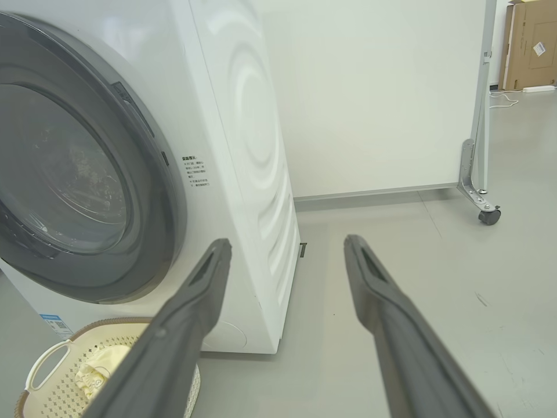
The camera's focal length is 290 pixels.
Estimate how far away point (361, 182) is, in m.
1.085
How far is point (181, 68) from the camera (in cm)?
34.1
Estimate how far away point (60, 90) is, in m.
0.358
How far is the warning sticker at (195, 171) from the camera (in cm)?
40.8
